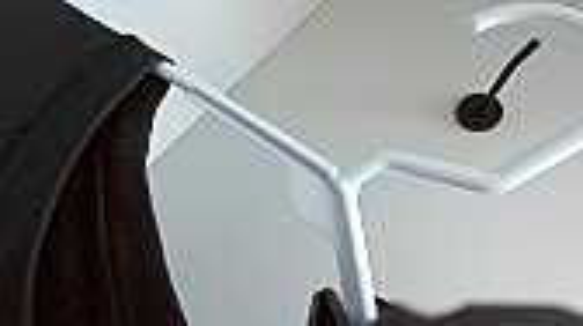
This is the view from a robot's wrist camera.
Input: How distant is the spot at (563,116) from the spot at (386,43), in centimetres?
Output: Just about 18.0 centimetres.
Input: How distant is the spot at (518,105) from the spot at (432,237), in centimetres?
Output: Just about 15.2 centimetres.
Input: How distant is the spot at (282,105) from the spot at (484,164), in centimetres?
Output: Just about 21.2 centimetres.
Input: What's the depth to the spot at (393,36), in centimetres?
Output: Around 34.3 centimetres.
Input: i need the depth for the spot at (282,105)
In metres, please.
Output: Maybe 0.360 metres.
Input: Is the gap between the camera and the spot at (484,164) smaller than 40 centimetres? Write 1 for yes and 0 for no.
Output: 1
